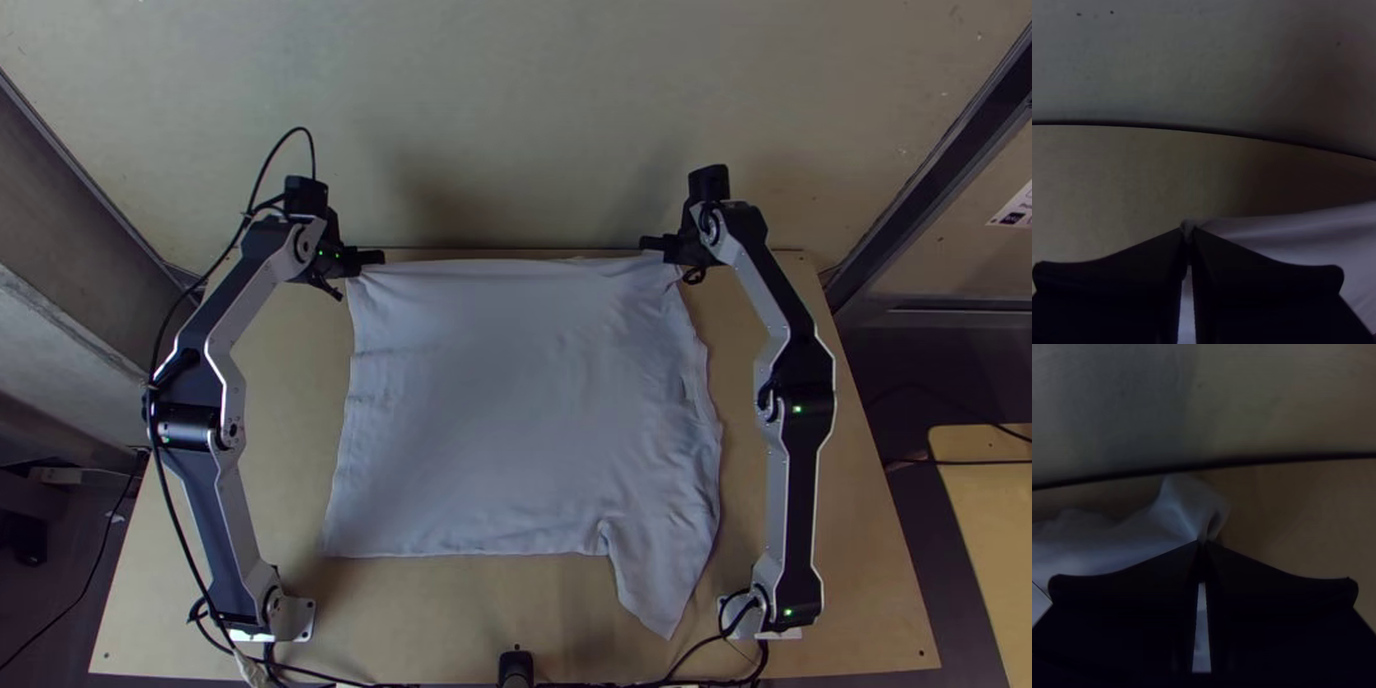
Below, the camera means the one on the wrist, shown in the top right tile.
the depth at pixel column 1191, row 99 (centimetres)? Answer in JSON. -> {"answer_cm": 22.2}
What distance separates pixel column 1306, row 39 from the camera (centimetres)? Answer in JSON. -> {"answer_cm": 14.6}
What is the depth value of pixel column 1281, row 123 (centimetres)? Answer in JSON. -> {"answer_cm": 25.0}
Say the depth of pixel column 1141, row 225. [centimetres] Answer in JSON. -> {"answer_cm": 20.0}
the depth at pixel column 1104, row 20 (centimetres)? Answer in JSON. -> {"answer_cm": 13.0}
